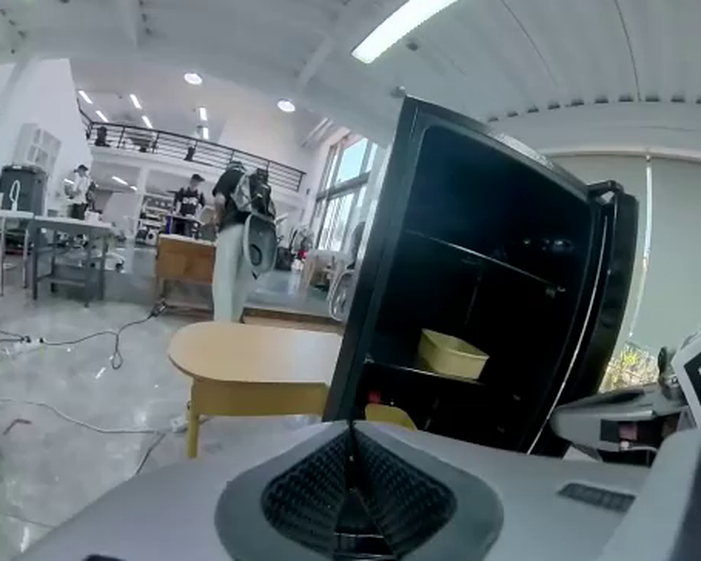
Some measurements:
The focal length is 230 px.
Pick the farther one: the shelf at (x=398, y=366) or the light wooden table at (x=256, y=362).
light wooden table
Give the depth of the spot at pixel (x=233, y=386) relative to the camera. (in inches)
21.8
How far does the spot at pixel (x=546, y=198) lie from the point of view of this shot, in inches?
11.8
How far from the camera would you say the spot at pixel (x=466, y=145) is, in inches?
10.9
